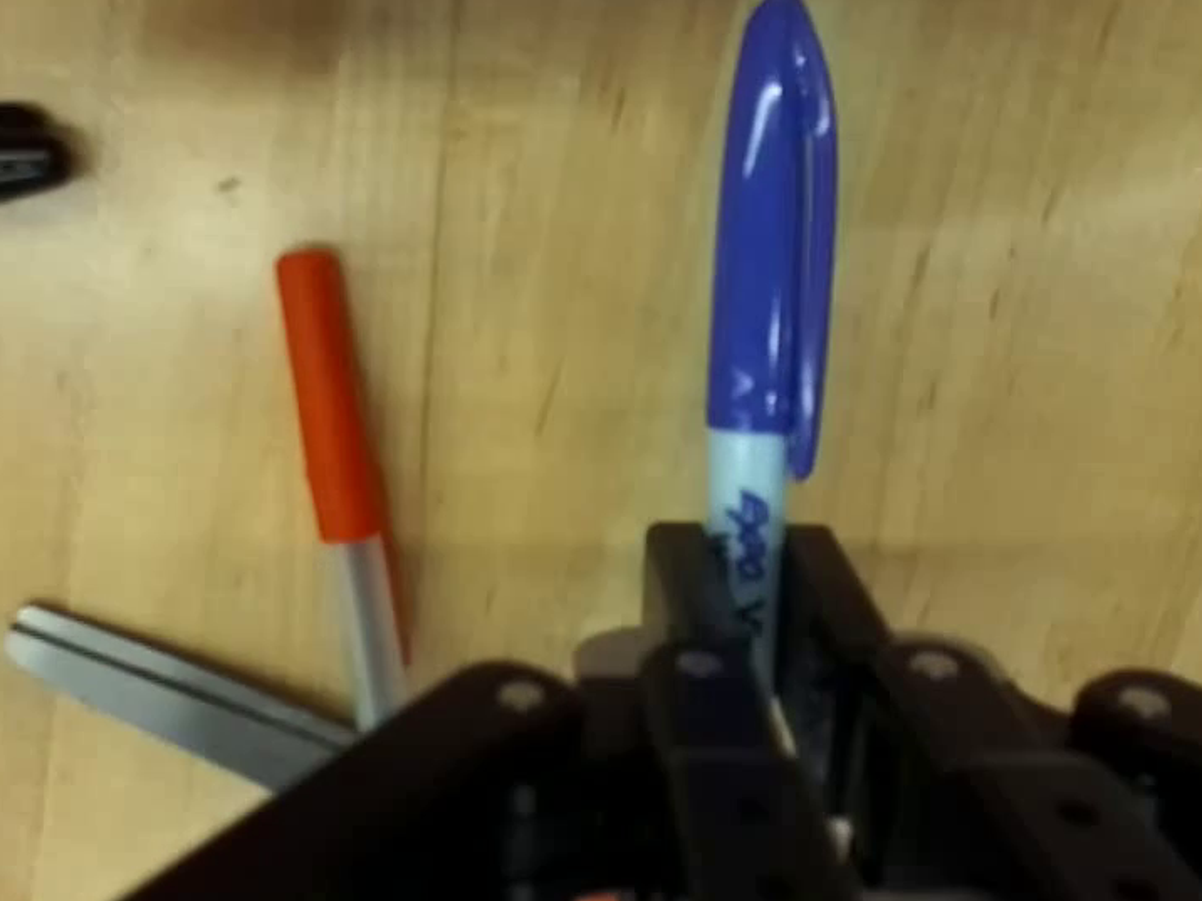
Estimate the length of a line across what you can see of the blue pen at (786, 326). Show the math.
Actual size ≈ 1.4 cm
Edge pixels: (711, 321), (828, 330)
Apparent size = √((828 - 711)² + (330 - 321)²) = 117 px
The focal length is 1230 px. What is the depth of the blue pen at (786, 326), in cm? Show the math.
Depth = focal length · actual size / apparent size = 1230 · 1.4 / 117 = 14.7 cm
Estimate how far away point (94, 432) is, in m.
0.184
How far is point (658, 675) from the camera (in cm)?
12.5
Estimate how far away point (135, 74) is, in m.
0.170
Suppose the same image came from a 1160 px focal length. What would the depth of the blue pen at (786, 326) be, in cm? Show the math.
Depth = focal length · actual size / apparent size = 1160 · 1.4 / 117 = 13.9 cm
